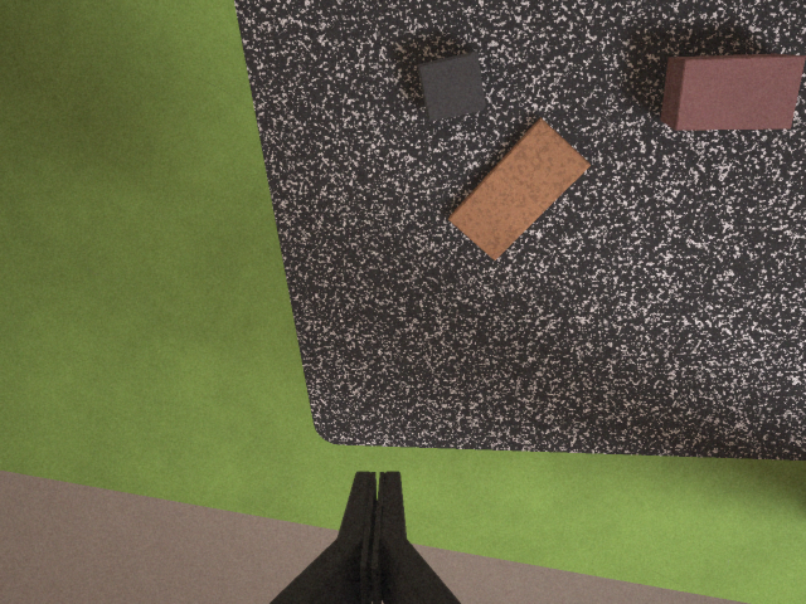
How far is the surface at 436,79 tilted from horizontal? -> 0 deg.
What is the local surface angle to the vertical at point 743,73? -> 90 deg.
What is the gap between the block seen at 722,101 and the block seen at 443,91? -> 0.085 meters.
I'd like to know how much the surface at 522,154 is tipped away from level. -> 1 deg.
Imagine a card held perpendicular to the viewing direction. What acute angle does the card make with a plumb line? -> 64 deg.
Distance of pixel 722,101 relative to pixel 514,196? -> 0.102 meters.
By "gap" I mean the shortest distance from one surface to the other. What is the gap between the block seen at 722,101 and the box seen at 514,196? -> 0.038 meters.
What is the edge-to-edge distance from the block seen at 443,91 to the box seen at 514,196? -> 0.024 meters.
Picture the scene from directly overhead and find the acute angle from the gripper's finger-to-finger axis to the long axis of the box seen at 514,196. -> 50 deg.
